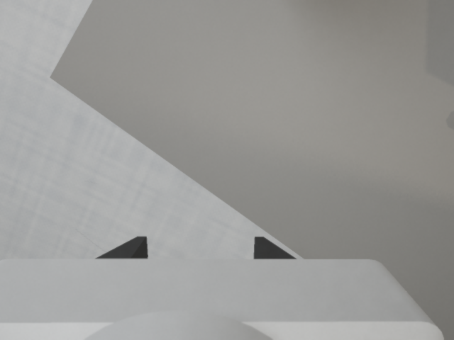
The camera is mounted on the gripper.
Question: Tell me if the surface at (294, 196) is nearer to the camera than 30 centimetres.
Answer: yes

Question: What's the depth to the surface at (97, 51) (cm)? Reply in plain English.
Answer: The estimated depth of the surface at (97, 51) from the camera is 17.5 centimetres.

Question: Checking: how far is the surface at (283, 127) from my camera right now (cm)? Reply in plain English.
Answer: The camera's distance to the surface at (283, 127) comes out to 18.2 centimetres.

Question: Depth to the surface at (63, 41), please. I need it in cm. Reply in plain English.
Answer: The camera's distance to the surface at (63, 41) comes out to 17.6 centimetres.

